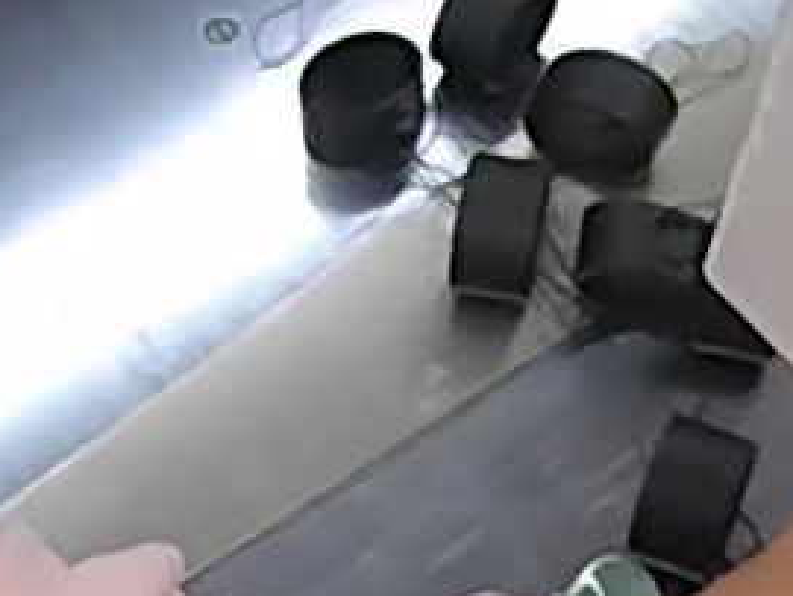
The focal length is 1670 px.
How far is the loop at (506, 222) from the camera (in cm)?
37.6
